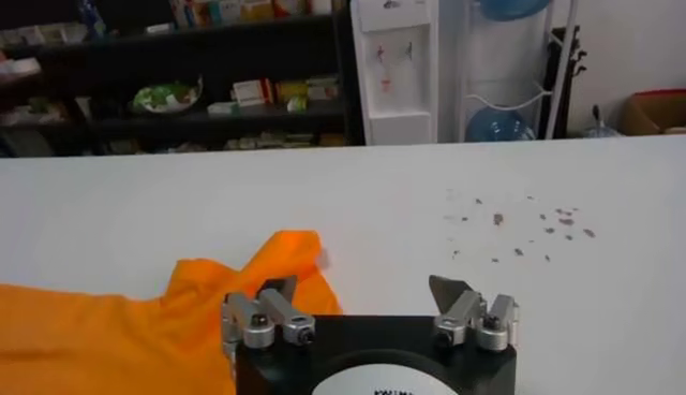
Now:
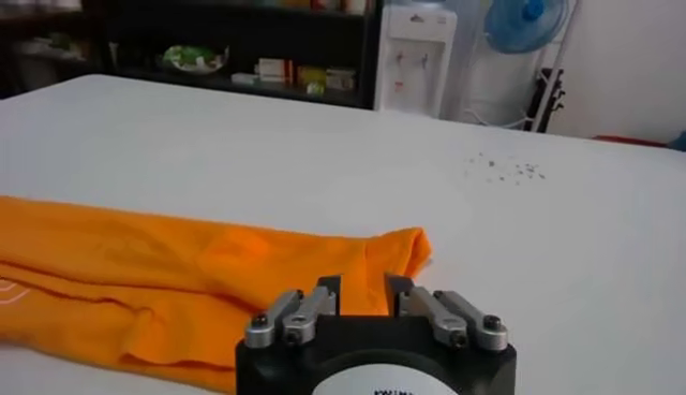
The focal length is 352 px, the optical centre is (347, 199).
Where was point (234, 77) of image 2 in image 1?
[210, 109]
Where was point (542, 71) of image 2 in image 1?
[553, 32]
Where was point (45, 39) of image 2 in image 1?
[24, 106]
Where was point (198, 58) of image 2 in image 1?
[168, 97]
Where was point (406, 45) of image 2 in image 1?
[385, 37]
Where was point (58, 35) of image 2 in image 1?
[35, 100]
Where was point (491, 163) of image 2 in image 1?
[498, 220]
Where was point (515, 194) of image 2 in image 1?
[548, 292]
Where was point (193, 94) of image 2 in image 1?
[90, 169]
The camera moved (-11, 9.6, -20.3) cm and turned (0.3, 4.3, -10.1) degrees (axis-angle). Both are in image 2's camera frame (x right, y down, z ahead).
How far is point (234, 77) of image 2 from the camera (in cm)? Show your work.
Match in image 1: (210, 109)
Lens distortion: small
With the camera's turn undone = (210, 109) rotated by (-0.3, -4.3, 10.1) degrees = (198, 83)
Disparity in x = 198 - 234 = -36 px
Pixels from centre = 198 - 347 = -149 px
Depth = (focal length * move right - pixels from centre * move ahead) / disparity = (352 * (-11) - (-149) * (-20.3)) / (-36) = (-3872 - 3024.7) / (-36) = -6896.7 / (-36) = 191.6 cm
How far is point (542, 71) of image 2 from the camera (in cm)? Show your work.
Match in image 1: (553, 32)
Lens distortion: small
With the camera's turn undone = (553, 32) rotated by (-0.3, -4.3, 10.1) degrees = (543, 76)
Disparity in y = 76 - 71 = 5 px, too small to triangulate
Depth: about 166.2 cm
